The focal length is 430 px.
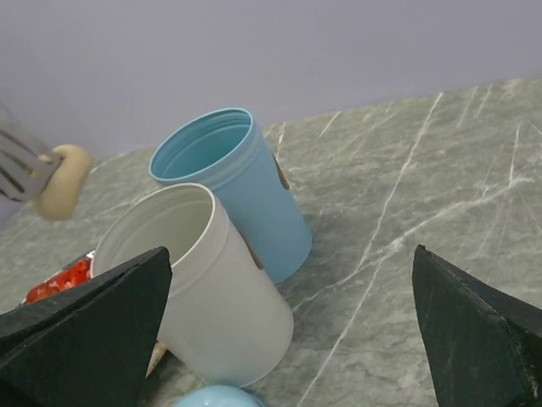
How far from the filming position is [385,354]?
343 mm

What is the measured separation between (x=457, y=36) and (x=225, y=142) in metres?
0.328

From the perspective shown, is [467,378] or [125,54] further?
[125,54]

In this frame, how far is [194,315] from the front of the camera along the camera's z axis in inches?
12.50

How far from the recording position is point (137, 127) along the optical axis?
808 mm

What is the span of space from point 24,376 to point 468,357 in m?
0.089

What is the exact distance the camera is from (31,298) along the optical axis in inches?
21.58

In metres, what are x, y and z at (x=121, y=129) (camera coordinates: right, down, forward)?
(-0.279, -0.139, 0.826)

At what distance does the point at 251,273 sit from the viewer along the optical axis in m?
0.348

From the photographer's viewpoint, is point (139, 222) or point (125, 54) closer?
point (139, 222)

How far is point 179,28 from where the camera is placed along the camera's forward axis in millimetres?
646

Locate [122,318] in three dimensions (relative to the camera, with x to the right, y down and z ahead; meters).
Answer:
(-0.039, 0.030, 0.115)

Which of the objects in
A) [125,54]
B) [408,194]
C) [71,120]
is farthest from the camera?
[71,120]

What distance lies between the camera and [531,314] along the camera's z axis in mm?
84

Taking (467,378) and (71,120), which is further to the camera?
(71,120)

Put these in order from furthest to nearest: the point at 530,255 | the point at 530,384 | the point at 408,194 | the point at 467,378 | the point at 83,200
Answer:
1. the point at 83,200
2. the point at 408,194
3. the point at 530,255
4. the point at 467,378
5. the point at 530,384

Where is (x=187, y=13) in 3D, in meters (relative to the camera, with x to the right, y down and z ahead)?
(-0.120, -0.272, 0.625)

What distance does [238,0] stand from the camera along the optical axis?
588 millimetres

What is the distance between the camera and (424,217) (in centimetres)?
42.9

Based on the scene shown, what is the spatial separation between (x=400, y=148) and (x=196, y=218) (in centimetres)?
28.1

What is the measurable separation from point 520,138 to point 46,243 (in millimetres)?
697

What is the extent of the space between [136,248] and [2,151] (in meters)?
0.124

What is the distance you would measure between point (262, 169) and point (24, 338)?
0.324 metres
